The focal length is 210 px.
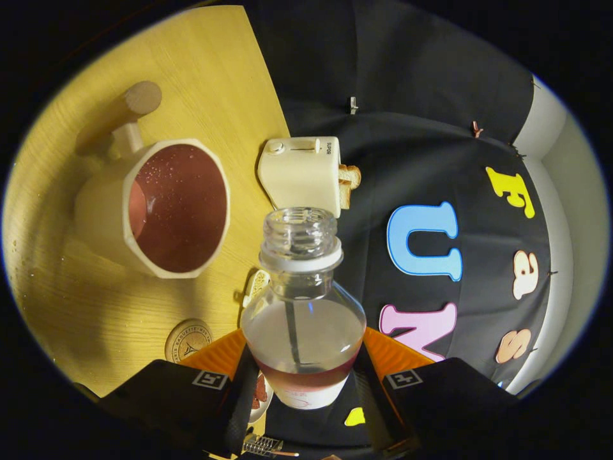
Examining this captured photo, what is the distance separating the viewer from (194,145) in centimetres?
9.0

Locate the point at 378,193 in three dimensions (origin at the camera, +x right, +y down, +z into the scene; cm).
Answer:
(28.1, -16.6, 77.0)

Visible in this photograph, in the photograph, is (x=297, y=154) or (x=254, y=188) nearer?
(x=297, y=154)

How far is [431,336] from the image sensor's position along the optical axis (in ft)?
1.79

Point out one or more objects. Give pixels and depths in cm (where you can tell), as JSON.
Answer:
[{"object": "small plate", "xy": [257, 285]}, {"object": "white faceted cup", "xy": [103, 221]}, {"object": "white toaster", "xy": [301, 175], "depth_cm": 37.9}, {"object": "yellow wooden table", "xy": [80, 313]}, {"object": "wooden handle", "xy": [124, 109]}, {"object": "round wooden coaster", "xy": [188, 340], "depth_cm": 18.3}]

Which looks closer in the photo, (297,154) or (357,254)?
(297,154)

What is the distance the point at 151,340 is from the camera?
0.13 m

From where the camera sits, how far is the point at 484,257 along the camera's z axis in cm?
61.4

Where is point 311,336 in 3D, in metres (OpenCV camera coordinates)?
(0.002, 0.053, 0.081)

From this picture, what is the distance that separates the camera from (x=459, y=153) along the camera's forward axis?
2.625 feet

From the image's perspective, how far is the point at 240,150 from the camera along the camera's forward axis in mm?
358

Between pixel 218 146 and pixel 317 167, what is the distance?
17.7 centimetres

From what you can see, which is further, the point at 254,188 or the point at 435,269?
the point at 435,269

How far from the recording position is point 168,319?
16.5cm

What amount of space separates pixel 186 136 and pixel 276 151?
0.20m

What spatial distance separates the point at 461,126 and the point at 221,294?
4.610ft

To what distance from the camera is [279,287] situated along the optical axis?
0.09m

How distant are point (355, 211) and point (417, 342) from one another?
598 mm
